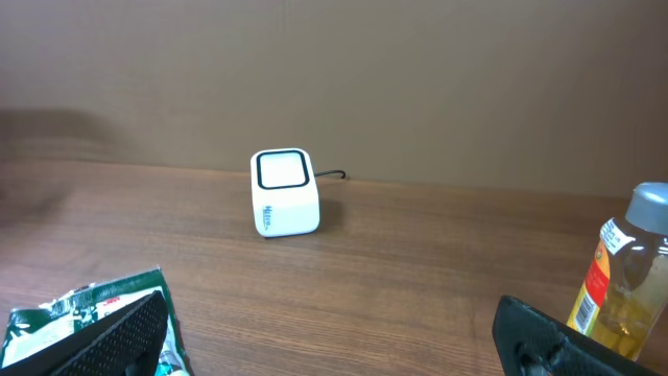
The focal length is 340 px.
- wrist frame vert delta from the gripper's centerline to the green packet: down 18.9 cm
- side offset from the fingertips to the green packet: left 28.6 cm
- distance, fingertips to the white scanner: 36.5 cm
